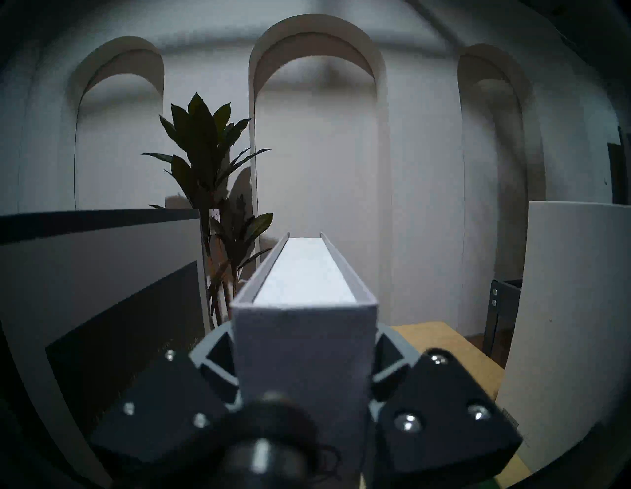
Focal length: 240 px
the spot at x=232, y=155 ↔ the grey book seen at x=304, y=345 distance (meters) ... 1.37
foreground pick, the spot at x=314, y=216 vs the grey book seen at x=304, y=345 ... grey book seen at x=304, y=345
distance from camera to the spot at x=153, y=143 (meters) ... 1.39
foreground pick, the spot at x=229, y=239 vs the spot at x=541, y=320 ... spot at x=541, y=320
